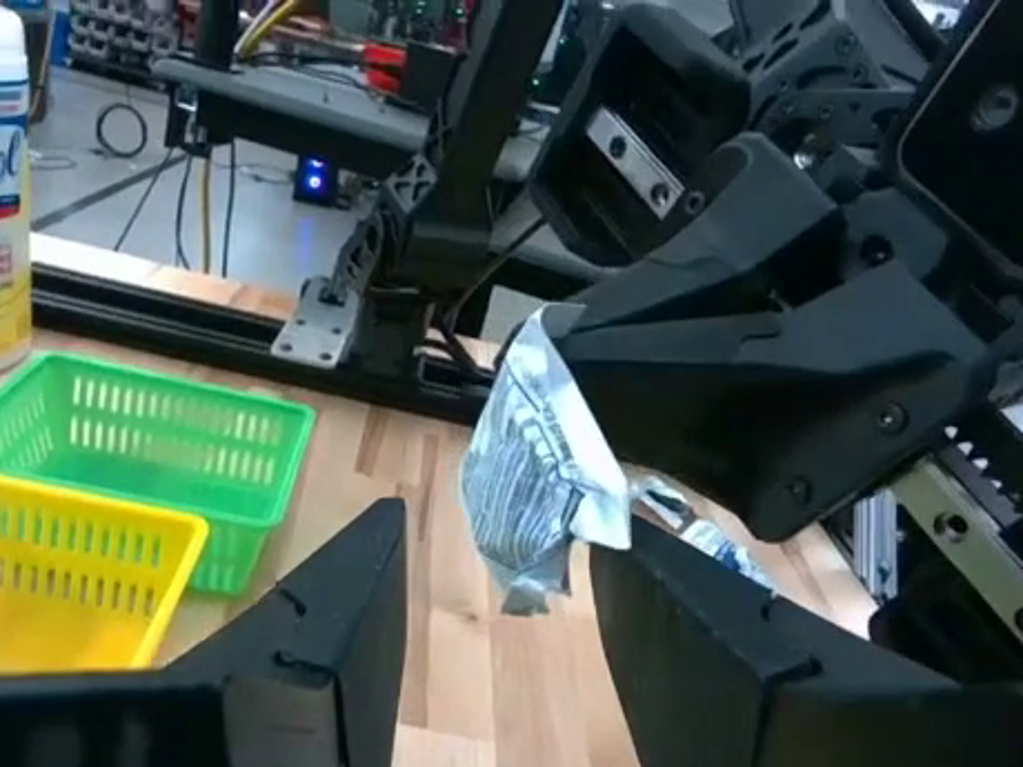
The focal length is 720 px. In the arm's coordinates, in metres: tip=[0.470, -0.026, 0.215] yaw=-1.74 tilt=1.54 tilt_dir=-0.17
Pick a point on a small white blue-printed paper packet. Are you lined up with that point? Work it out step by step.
Small white blue-printed paper packet: at (552, 496)
Going straight down, the gripper lands at: (508, 532)
Offset right in the image: about 0.003 m
Offset up in the image: about -0.006 m (measured in the arm's xy plane; from this camera angle, the point appears above the landing spot)
Image right, in the arm's axes = (cos(yaw), sin(yaw)) = (cos(-1.74), sin(-1.74)) = (-0.168, -0.986)
Image up, in the arm's axes = (-sin(yaw), cos(yaw)) = (0.986, -0.168)
Move = offset right * image right + offset up * image up = 0.003 * (-0.168, -0.986) + (-0.006) * (0.986, -0.168) = (-0.006, -0.002) m
Goal = tip + move = (0.470, -0.026) + (-0.006, -0.002) = (0.464, -0.028) m
Length of the move = sqrt((-0.006)^2 + (-0.002)^2) = 0.006 m
Lined up (within 0.02 m)? 0.006 < 0.02, so yes
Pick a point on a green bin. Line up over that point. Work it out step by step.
Green bin: at (96, 425)
Going straight down, the gripper lands at: (508, 532)
Offset right in the image: about -0.175 m
Offset up in the image: about 0.278 m
Image right, in the arm's axes = (cos(yaw), sin(yaw)) = (cos(-1.74), sin(-1.74)) = (-0.168, -0.986)
Image up, in the arm's axes = (-sin(yaw), cos(yaw)) = (0.986, -0.168)
Move = offset right * image right + offset up * image up = -0.175 * (-0.168, -0.986) + 0.278 * (0.986, -0.168) = (0.304, 0.126) m
Goal = tip + move = (0.470, -0.026) + (0.304, 0.126) = (0.774, 0.100) m
Length of the move = sqrt(0.304^2 + 0.126^2) = 0.329 m
Lined up to begin with (within 0.02 m)? 0.329 >= 0.02, so no
